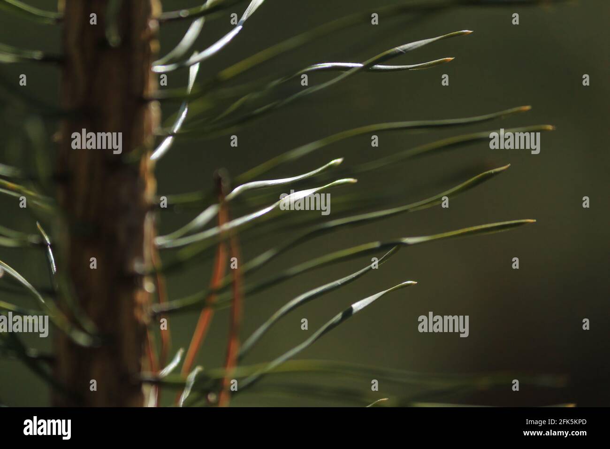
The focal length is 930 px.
In the real world, how long is the curved pine needle located at column 376, row 374, in centimeters? Just the number.
5.2
Depth to the curved pine needle located at column 376, row 374, please. (Unit: centimeters) Just the number.
11.6
